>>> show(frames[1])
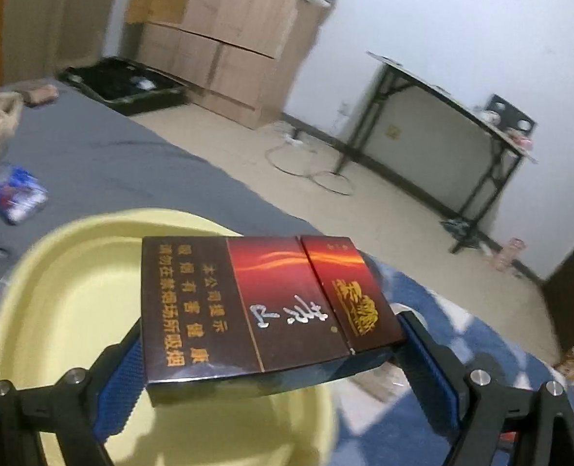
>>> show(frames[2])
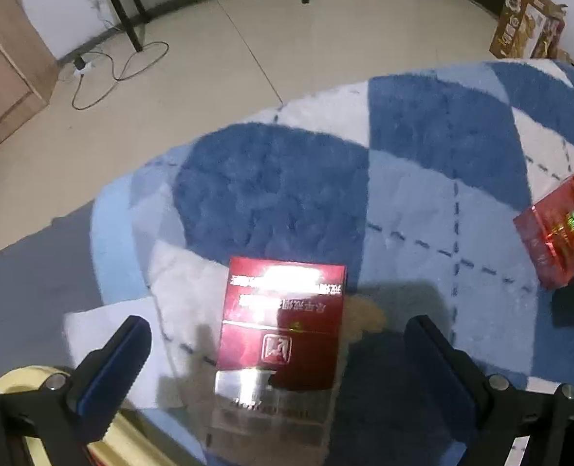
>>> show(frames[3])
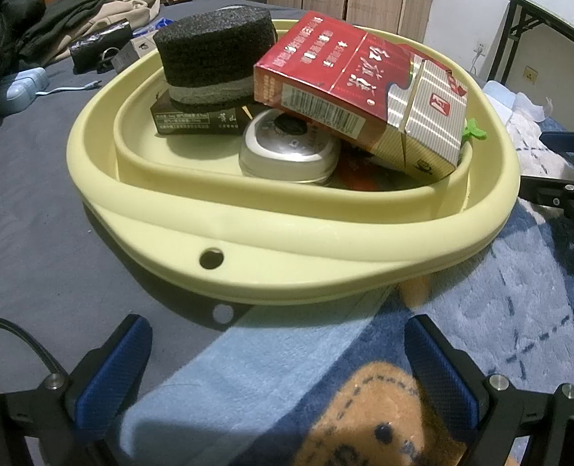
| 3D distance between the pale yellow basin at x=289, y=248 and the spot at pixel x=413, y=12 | 1.84 metres |
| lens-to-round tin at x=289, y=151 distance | 0.12 metres |
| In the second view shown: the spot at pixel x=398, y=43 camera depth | 0.97 metres |
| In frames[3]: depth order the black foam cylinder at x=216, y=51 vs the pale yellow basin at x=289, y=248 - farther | The black foam cylinder |
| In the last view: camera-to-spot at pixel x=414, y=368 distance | 0.09 metres |
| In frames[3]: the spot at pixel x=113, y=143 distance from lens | 0.15 metres |
